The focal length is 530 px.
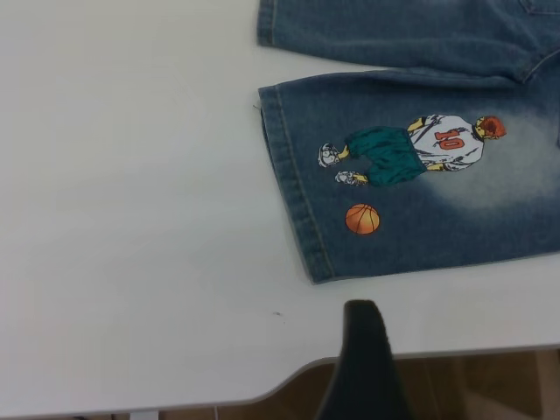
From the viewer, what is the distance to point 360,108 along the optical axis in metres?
0.438

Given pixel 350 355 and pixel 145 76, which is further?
pixel 145 76

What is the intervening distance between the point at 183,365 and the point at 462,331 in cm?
18.0

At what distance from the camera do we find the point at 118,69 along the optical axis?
1.523 feet

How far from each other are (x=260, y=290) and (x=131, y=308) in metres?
0.089

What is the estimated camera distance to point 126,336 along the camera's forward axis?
0.362m

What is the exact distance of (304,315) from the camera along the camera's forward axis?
0.358 m

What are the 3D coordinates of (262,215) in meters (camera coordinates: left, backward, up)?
(0.017, -0.398, 0.000)

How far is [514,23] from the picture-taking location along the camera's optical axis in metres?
0.461

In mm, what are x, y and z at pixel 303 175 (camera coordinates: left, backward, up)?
(-14, -410, 31)

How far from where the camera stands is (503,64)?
442mm

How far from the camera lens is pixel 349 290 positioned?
1.191 feet

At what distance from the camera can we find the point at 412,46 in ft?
1.513

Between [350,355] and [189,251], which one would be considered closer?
[350,355]

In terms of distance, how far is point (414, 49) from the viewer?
0.460m

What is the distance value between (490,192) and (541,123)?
7.8 centimetres

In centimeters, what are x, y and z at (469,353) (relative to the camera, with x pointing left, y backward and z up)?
(-11.4, -33.6, -8.6)

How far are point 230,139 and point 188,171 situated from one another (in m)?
0.043

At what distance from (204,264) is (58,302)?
4.05 inches

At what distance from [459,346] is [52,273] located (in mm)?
283
